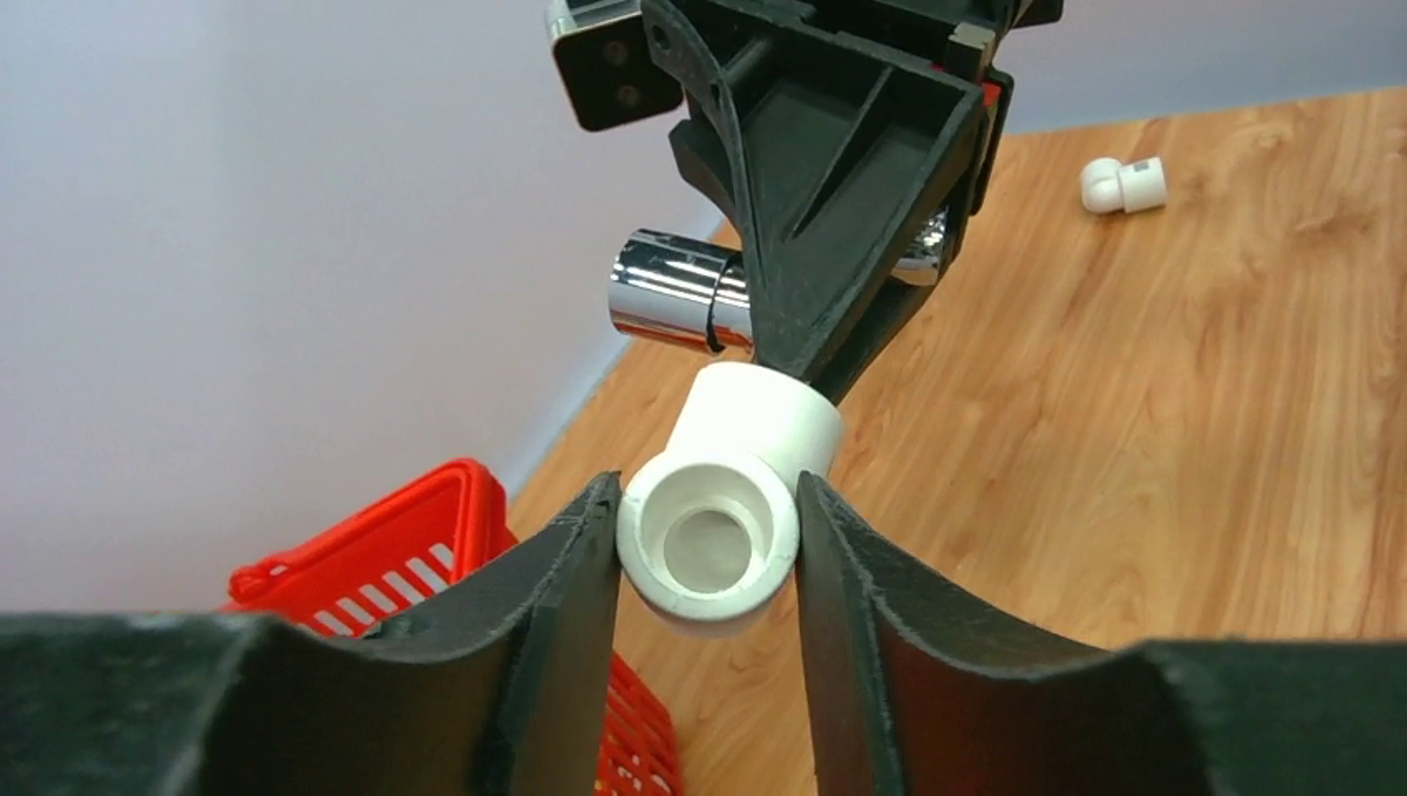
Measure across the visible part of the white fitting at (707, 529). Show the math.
Actual span ~ 5.7 cm
Edge pixels: (668, 622), (775, 372)
Apparent span = sqrt((775 - 668)**2 + (622 - 372)**2) = 272 px
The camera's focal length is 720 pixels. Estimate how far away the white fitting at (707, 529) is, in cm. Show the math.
Depth = focal length * actual span / apparent span = 720 * 5.7 / 272 = 15.1 cm
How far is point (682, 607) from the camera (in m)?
0.13
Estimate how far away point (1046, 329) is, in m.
0.54
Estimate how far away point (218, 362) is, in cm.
55.6
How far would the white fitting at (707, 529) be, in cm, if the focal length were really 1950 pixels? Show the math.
Depth = focal length * actual span / apparent span = 1950 * 5.7 / 272 = 40.9 cm
